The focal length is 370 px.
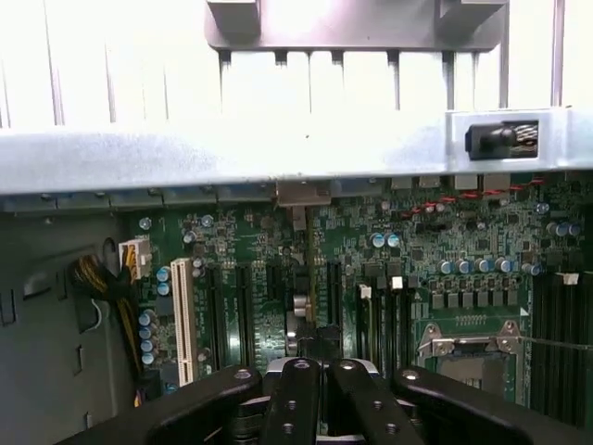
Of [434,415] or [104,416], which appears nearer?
[434,415]

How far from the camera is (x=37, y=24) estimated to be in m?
0.25

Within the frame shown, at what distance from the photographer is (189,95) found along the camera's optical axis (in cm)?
25.6

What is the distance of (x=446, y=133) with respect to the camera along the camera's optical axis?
0.10 metres

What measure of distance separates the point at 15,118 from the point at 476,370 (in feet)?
1.21

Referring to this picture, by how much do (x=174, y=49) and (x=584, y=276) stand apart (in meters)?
0.32

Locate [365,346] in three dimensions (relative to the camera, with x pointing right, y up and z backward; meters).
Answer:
(0.048, -0.082, -0.252)

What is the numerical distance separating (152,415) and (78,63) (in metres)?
0.26

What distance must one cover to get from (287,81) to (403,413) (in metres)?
0.23

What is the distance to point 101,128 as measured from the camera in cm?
9.3

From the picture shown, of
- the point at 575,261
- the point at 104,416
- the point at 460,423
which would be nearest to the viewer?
the point at 460,423

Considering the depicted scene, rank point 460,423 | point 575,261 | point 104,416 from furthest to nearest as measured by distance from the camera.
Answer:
point 575,261
point 104,416
point 460,423

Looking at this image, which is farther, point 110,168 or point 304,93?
point 304,93

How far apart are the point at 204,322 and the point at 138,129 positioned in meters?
0.18

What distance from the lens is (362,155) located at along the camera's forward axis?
0.312ft

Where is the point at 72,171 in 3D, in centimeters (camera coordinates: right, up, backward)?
(-5.8, 1.4, -9.4)

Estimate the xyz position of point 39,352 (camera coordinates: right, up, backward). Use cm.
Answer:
(-11.6, -5.7, -16.4)

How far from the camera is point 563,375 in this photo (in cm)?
25.6

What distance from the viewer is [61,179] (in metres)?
0.09

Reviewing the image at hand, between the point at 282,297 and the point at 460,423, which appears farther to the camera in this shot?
the point at 282,297

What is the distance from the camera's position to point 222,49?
0.837ft

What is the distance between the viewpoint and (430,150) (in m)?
0.10

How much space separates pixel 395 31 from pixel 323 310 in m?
0.20
